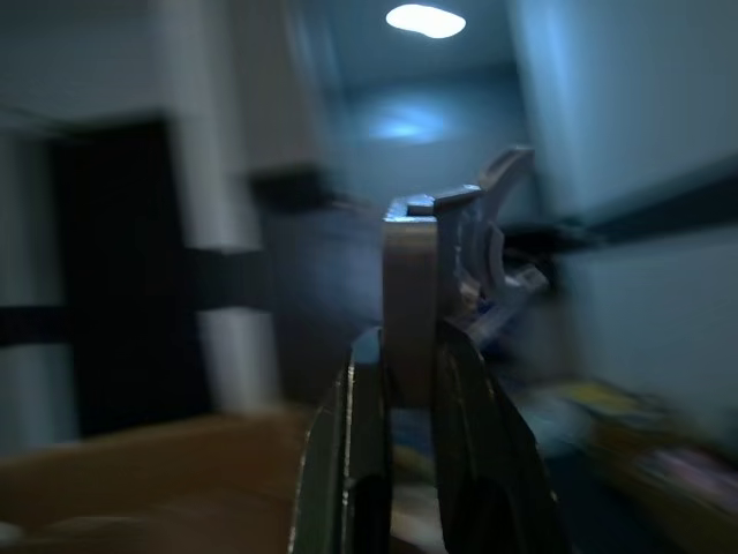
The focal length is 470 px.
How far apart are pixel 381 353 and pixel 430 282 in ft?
0.056

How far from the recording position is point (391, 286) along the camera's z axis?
9.1 centimetres

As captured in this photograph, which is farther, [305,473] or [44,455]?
[44,455]

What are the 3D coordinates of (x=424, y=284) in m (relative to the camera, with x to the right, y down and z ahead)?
(0.011, 0.002, 0.090)

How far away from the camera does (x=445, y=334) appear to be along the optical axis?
94 millimetres

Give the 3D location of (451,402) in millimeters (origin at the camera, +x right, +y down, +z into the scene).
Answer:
(14, 22, 79)

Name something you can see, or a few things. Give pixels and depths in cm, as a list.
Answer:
- grey scrap [412,296]: 9.1 cm

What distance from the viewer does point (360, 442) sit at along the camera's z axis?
0.071m

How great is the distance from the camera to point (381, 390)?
0.080 metres

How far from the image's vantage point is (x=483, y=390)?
0.079 metres

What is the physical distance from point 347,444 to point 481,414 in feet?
0.071

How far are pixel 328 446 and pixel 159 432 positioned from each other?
92.6 cm

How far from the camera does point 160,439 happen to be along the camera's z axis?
85.7cm

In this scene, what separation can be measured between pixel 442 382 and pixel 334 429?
0.023 m

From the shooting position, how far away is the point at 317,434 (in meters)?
0.075

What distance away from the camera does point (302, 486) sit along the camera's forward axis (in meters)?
0.068
